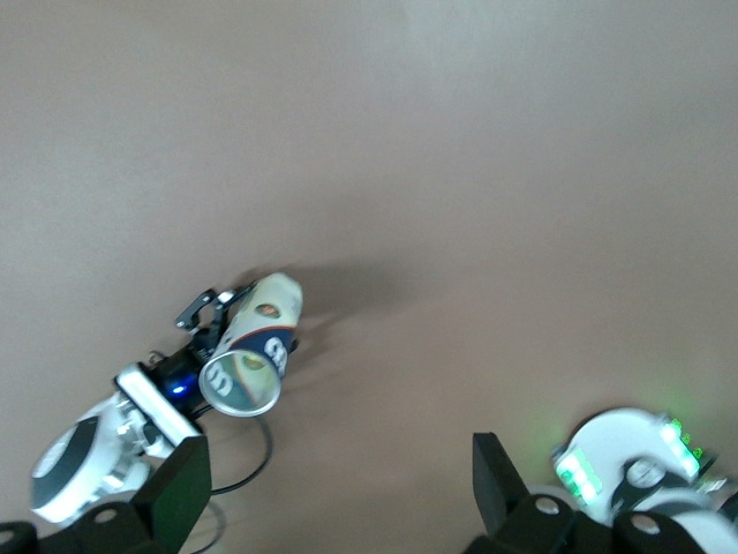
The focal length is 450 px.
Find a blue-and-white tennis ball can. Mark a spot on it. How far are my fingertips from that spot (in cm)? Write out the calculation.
Where the fingertips would meet: pixel (342, 441), depth ≈ 16.4 cm
Blue-and-white tennis ball can: pixel (242, 377), depth ≈ 45.9 cm
Forward = object depth - fingertip depth = 45.9 - 16.4 = 29.5 cm
Right of the fingertips ≈ -12.2 cm
Down from the fingertips ≈ 4.2 cm
Total distance = √(forward² + right² + down²) = √(29.5² + (-12.2)² + 4.2²) = 32.2 cm
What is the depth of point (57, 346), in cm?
66.0
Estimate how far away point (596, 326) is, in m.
0.641
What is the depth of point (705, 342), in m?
0.649
